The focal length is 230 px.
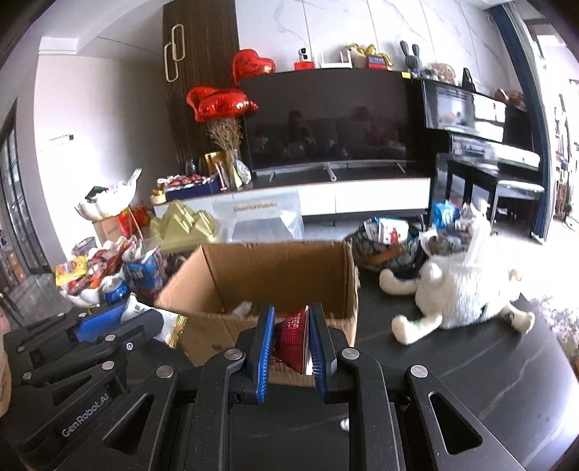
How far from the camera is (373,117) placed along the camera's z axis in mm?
1388

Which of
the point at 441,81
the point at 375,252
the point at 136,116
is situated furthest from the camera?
the point at 136,116

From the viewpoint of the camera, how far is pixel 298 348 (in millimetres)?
99

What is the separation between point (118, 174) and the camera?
2.103 meters

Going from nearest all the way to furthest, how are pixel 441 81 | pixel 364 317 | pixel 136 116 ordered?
pixel 364 317 → pixel 441 81 → pixel 136 116

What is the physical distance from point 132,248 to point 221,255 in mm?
263

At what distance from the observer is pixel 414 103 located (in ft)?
4.147

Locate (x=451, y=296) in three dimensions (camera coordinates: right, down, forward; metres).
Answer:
(0.253, 0.092, 0.282)

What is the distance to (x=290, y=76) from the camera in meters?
1.280

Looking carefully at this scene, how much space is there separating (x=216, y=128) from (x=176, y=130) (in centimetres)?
48.6

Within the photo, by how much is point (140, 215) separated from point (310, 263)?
2.680 meters

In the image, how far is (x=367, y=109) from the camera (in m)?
1.362

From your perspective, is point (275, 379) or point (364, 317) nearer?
point (275, 379)

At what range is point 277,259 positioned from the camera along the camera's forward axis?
1.115 ft

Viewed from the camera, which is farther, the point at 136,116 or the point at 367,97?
the point at 136,116

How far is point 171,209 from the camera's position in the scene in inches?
19.63

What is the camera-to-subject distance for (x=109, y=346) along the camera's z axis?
79 mm

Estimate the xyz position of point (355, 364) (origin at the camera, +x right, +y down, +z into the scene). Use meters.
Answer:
(0.023, 0.045, 0.068)

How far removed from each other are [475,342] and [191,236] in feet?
2.033

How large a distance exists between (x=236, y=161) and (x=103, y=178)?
5.731 feet

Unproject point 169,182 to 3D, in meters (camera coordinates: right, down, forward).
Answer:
(-0.870, -0.396, 1.471)

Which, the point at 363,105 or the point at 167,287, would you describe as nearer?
the point at 167,287

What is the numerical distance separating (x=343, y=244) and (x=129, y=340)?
27.2 centimetres
